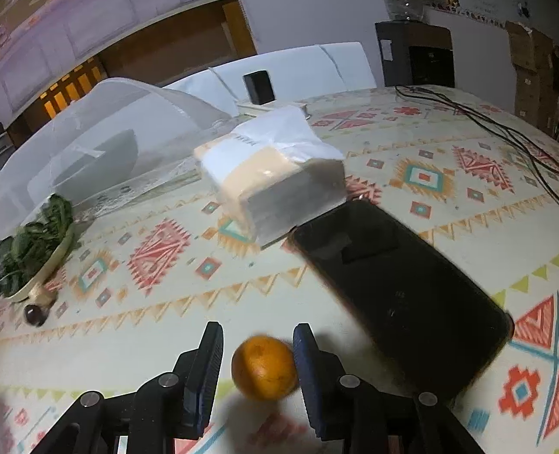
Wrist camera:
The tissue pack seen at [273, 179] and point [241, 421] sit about 0.15 meters from each other.
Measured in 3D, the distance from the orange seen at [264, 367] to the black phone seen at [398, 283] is 0.09 meters.
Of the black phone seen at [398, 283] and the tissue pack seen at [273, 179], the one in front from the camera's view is the black phone.
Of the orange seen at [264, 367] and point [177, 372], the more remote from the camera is the orange seen at [264, 367].
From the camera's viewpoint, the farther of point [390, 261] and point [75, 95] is point [75, 95].
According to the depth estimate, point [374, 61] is 1.22 meters from the camera.
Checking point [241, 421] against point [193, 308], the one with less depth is point [241, 421].
